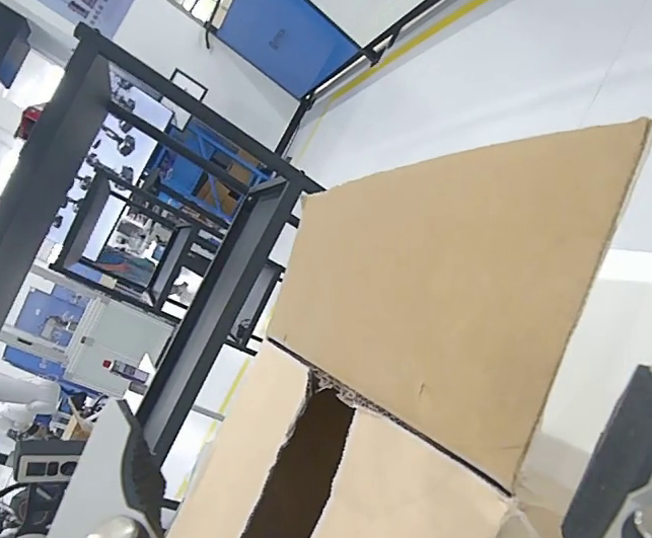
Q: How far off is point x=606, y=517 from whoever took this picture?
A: around 6.9 cm
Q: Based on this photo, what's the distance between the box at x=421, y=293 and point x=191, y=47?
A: around 443.2 cm
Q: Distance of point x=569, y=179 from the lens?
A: around 16.4 cm
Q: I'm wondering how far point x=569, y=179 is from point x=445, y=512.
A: around 12.2 cm
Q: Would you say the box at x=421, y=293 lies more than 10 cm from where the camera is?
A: yes
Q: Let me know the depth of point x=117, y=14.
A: around 394.2 cm
